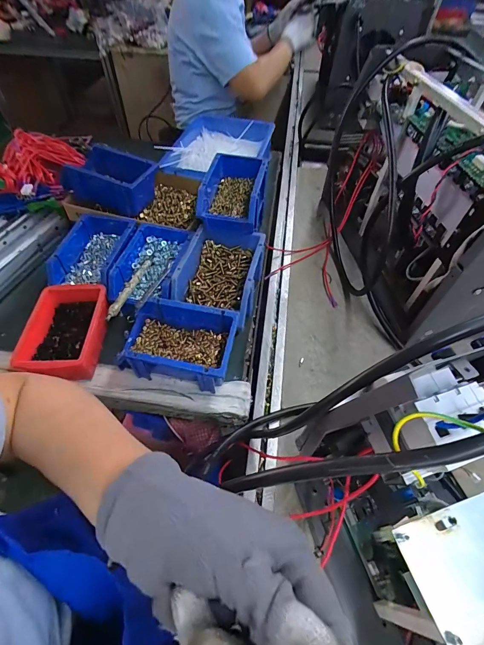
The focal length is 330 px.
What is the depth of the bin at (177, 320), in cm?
47.3
